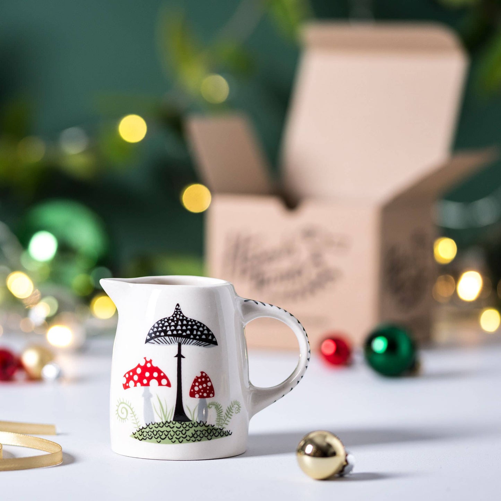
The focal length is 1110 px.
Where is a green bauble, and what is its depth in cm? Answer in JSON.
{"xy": [390, 350], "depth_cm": 65.8}
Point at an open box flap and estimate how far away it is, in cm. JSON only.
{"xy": [371, 108], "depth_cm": 81.1}
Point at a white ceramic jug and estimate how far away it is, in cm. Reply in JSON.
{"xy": [186, 367], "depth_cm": 49.7}
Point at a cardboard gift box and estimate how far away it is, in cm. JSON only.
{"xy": [342, 183], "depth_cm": 80.7}
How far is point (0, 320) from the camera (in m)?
0.819
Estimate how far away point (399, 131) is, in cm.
79.8
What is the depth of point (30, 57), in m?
1.082
